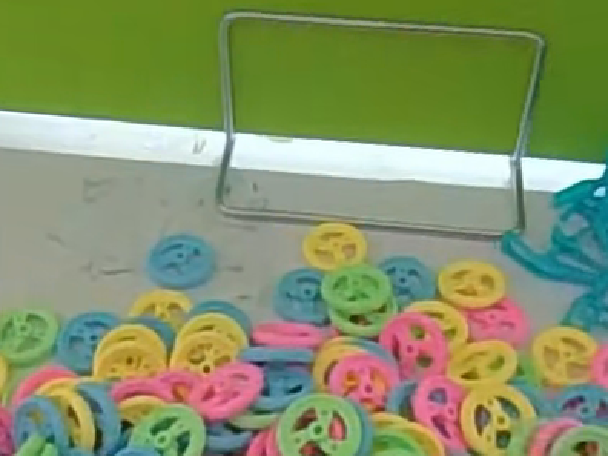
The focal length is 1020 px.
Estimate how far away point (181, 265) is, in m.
0.464
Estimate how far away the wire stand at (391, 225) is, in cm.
47.1
